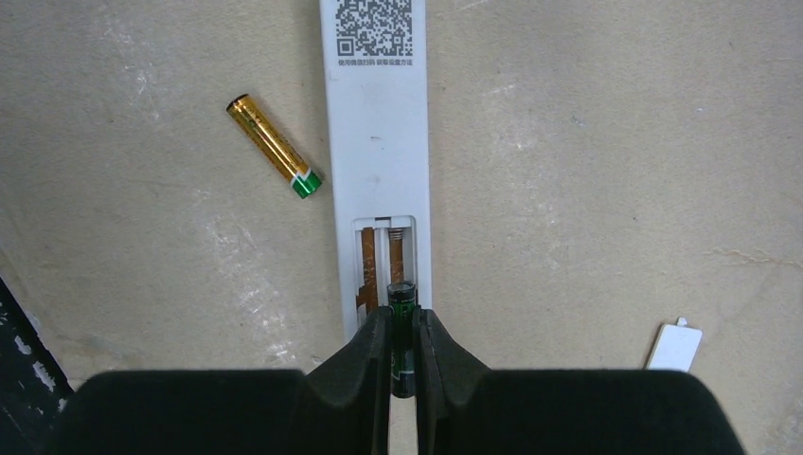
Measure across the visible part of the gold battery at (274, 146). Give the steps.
Actual span ≈ 4.2 cm
Opposite edges: (235, 100), (313, 192)
Apparent span = √((313 - 235)² + (192 - 100)²) = 121 px
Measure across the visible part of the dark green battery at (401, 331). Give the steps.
Actual span ≈ 3.8 cm
Opposite edges: (401, 282), (401, 397)
Apparent span = 397 - 282 = 115 px
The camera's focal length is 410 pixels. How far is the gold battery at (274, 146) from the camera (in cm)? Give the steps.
Depth = focal length · actual span / apparent span = 410 · 4.2 / 121 = 14.2 cm
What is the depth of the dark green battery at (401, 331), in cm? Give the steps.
Depth = focal length · actual span / apparent span = 410 · 3.8 / 115 = 13.5 cm
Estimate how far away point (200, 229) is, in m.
0.16
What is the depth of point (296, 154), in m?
0.15
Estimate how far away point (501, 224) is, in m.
0.18
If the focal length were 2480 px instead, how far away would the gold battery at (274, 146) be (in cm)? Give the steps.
Depth = focal length · actual span / apparent span = 2480 · 4.2 / 121 = 86.1 cm
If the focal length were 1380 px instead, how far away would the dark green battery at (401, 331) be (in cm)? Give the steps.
Depth = focal length · actual span / apparent span = 1380 · 3.8 / 115 = 45.6 cm
